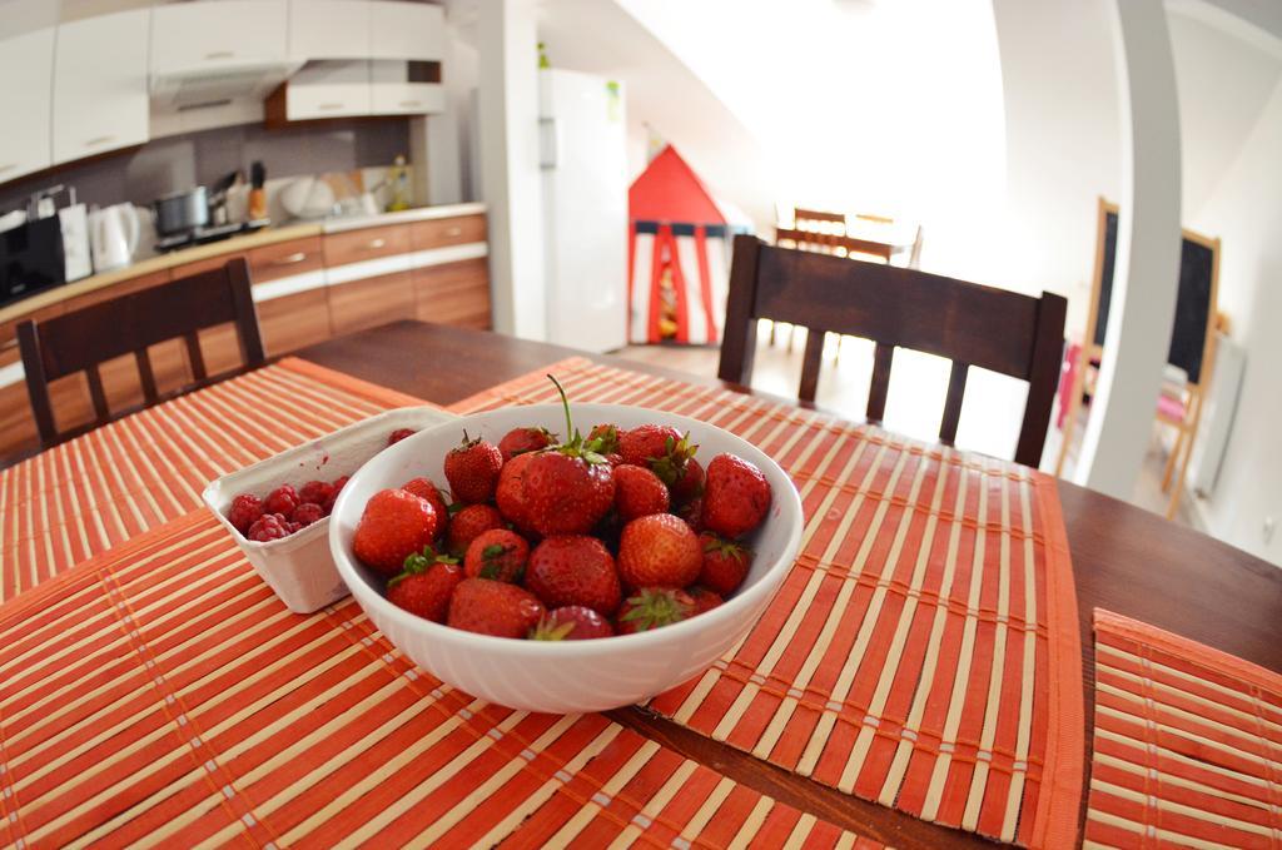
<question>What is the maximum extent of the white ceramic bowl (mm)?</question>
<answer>260</answer>
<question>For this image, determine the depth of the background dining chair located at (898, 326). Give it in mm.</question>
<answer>951</answer>
